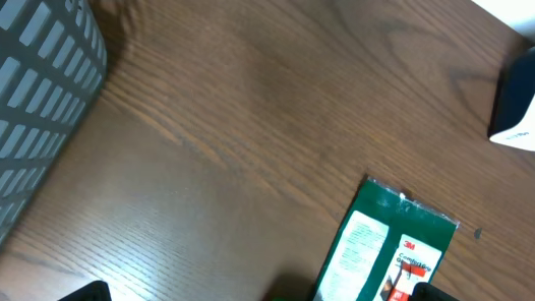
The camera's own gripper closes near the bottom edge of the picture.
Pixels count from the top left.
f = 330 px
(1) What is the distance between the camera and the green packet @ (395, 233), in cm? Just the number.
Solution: 41.1
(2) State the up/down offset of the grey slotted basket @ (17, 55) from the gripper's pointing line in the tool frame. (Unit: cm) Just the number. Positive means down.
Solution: -5.6
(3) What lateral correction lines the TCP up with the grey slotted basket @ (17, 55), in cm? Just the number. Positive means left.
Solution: +13.6
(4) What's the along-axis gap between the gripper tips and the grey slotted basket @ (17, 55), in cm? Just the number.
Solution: 12.9
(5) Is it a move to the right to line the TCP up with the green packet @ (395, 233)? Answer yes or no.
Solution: Yes
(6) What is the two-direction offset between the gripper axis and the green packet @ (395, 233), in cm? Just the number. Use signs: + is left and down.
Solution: [-17.3, +16.4]
